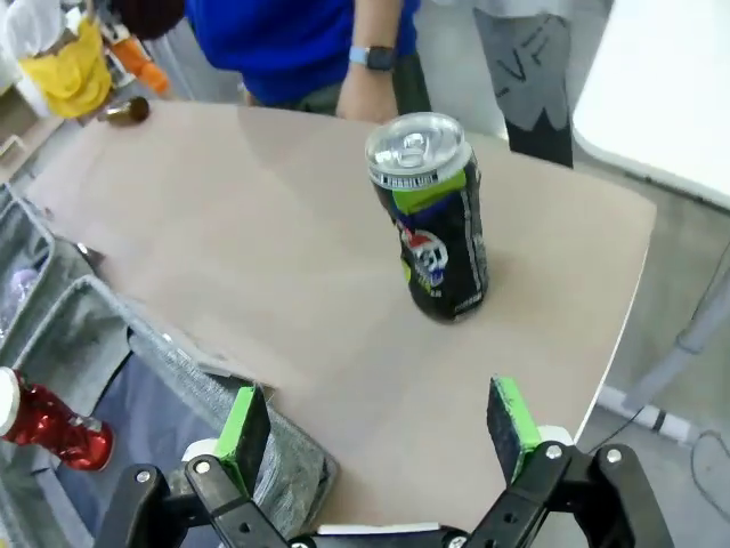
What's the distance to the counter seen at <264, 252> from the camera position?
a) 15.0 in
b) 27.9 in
a

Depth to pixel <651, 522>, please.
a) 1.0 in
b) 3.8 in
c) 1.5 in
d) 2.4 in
d

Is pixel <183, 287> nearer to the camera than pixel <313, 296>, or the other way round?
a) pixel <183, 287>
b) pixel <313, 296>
b

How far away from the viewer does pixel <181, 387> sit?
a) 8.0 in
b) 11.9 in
b

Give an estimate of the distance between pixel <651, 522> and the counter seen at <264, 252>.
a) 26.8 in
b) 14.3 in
b

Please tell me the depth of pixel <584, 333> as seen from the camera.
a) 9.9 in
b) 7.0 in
a

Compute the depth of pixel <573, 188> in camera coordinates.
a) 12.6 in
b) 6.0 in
a

